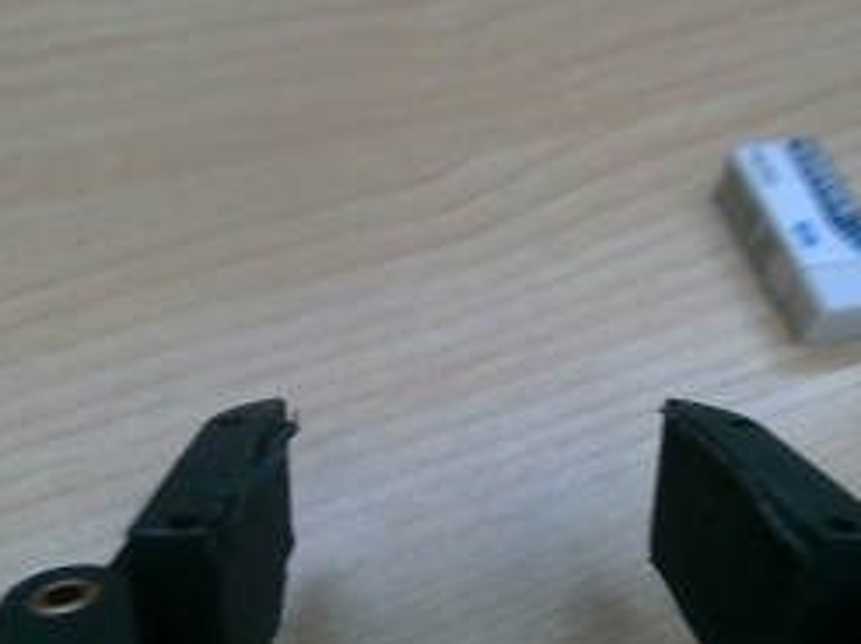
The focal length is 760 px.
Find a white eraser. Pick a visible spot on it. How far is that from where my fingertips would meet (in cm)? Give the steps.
Where the fingertips would meet: pixel (464, 463), depth: about 11.4 cm
White eraser: pixel (827, 267), depth: about 13.4 cm
Forward = object depth - fingertip depth = 13.4 - 11.4 = 2.0 cm
Right of the fingertips: about 6.6 cm
Down from the fingertips: about -3.3 cm
Total distance = sqrt(forward^2 + right^2 + down^2) = sqrt(2.0^2 + 6.6^2 + (-3.3)^2) = 7.6 cm
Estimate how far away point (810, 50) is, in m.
0.187
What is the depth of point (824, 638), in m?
0.068
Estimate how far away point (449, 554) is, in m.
0.118
